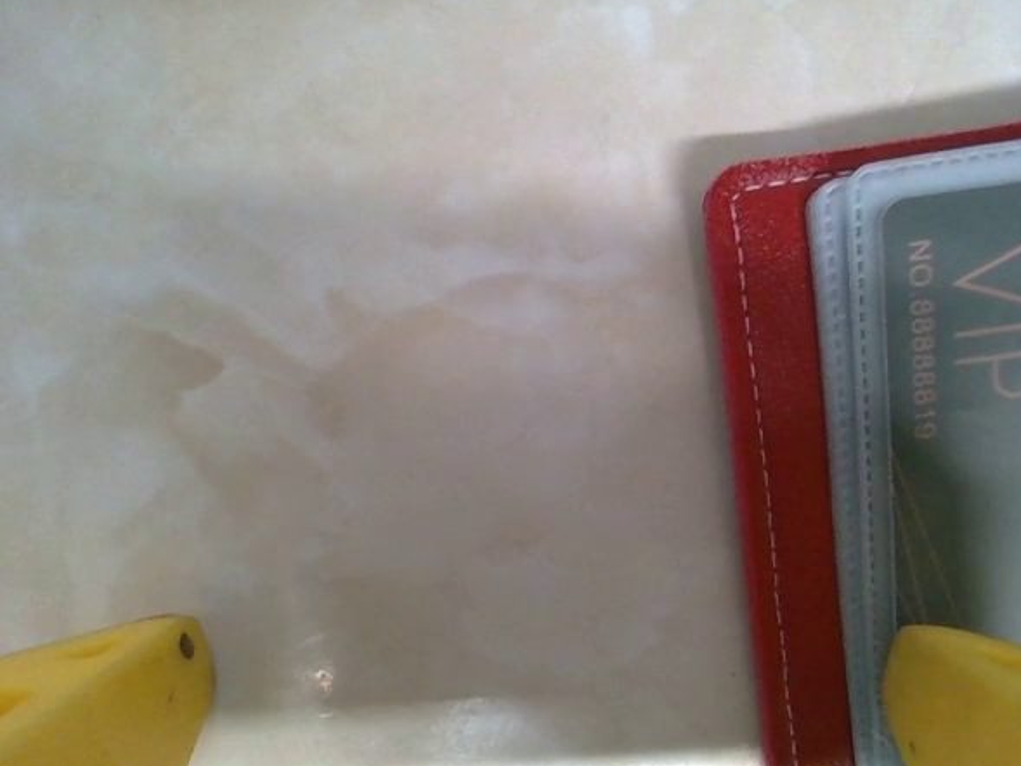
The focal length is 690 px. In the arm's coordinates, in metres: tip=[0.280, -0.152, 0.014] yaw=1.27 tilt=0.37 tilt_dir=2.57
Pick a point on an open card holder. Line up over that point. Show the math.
Open card holder: at (763, 416)
Spot straight below the gripper: (545, 641)
Error right in the picture ≈ 0.029 m
Error up in the picture ≈ 0.033 m
Picture right, in the arm's axes = (cos(yaw), sin(yaw)) = (cos(1.27), sin(1.27)) = (0.296, 0.955)
Picture up, in the arm's axes = (-sin(yaw), cos(yaw)) = (-0.955, 0.296)
Move = error right × picture right + error up × picture up = 0.029 × (0.296, 0.955) + 0.033 × (-0.955, 0.296) = (-0.023, 0.037) m
Target = tip + move = (0.280, -0.152) + (-0.023, 0.037) = (0.257, -0.115) m
Length of the move = √((-0.023)² + 0.037²) = 0.044 m
Lined up before the move (within 0.02 m)? 0.044 ≥ 0.02, so no
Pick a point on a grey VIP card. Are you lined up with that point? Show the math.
Grey VIP card: at (987, 366)
Spot straight below the gripper: (545, 641)
Error right in the picture ≈ 0.055 m
Error up in the picture ≈ 0.040 m
Picture right, in the arm's axes = (cos(yaw), sin(yaw)) = (cos(1.27), sin(1.27)) = (0.296, 0.955)
Picture up, in the arm's axes = (-sin(yaw), cos(yaw)) = (-0.955, 0.296)
Move = error right × picture right + error up × picture up = 0.055 × (0.296, 0.955) + 0.040 × (-0.955, 0.296) = (-0.022, 0.064) m
Target = tip + move = (0.280, -0.152) + (-0.022, 0.064) = (0.258, -0.088) m
Length of the move = √((-0.022)² + 0.064²) = 0.068 m
Lined up (within 0.02 m)? 0.068 ≥ 0.02, so no
